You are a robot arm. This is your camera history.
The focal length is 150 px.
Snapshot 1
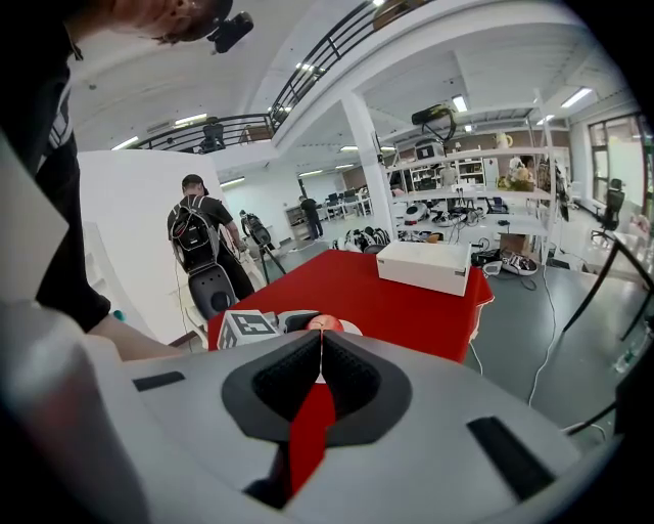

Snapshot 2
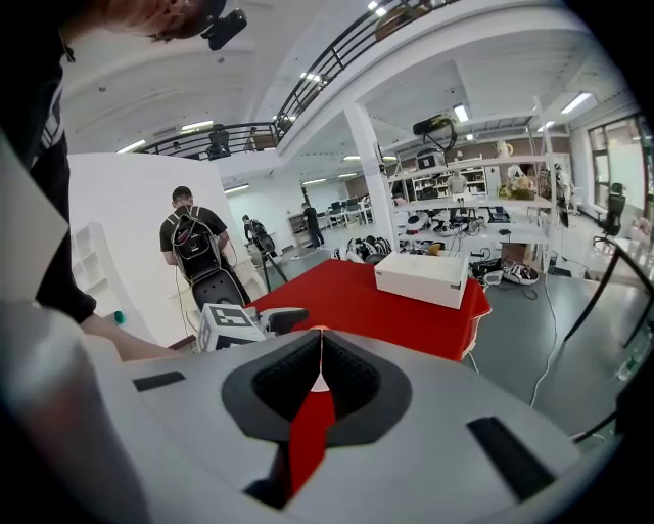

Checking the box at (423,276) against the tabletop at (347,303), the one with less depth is the box.
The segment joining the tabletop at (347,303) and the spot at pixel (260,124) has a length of 15.7 ft.
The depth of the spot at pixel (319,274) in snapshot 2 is 2.4 ft.
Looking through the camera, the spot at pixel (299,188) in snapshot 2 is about 16.4 ft away.
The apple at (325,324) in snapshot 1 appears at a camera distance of 0.9 ft.
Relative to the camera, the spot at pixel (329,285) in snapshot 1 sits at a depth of 1.8 ft.
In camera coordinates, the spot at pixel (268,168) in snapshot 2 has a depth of 11.0 ft.
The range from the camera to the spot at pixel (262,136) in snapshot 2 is 11.0 ft.
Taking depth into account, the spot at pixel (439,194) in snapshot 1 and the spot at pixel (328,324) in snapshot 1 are 6.6 ft apart.
